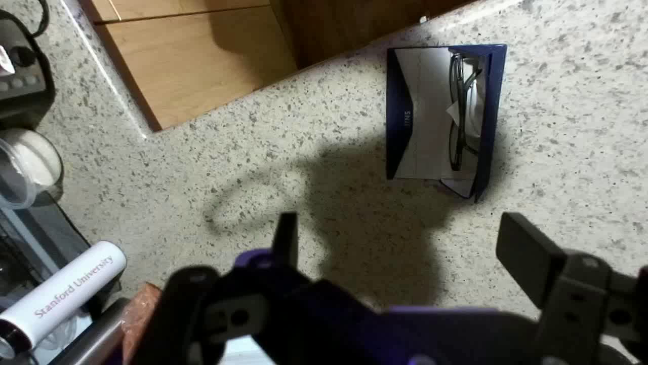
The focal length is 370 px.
**Question:** Now determine: the spot at pixel (323, 269) or the spot at pixel (552, 307), which is farther from the camera?
**Answer:** spot at pixel (323, 269)

**Question:** How far is the spot at pixel (323, 269) located from the spot at pixel (606, 329), in cm?
**Answer:** 53.3

**Question:** From this vantage point, how far off is the spot at pixel (606, 329), in cm?
**Answer:** 11.4

**Question:** Camera distance of the spot at pixel (615, 170), in cm?
**Answer:** 42.7

**Question:** am i right that the spot at pixel (368, 192) is further from camera than the spot at pixel (409, 41)
(Y/N)
**Answer:** Y

**Question:** Could you check if the spot at pixel (331, 230) is closer to the camera than 80 cm? (Y/N)
**Answer:** Y

**Question:** I'd like to know the distance between the spot at pixel (615, 170) and the spot at pixel (368, 192). I need it in cm.
**Answer:** 29.4

